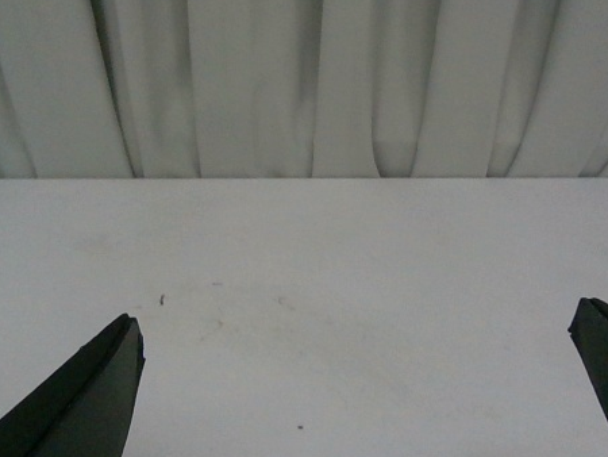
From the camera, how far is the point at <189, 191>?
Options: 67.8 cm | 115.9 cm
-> 67.8 cm
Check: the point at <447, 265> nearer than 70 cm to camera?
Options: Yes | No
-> Yes
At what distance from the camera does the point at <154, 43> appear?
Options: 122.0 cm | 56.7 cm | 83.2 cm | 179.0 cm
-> 56.7 cm
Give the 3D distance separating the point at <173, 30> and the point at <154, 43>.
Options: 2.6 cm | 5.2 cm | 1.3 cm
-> 2.6 cm
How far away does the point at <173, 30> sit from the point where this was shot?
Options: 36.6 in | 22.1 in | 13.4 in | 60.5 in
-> 22.1 in
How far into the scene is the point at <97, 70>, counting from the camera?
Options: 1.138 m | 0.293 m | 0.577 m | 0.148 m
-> 0.577 m
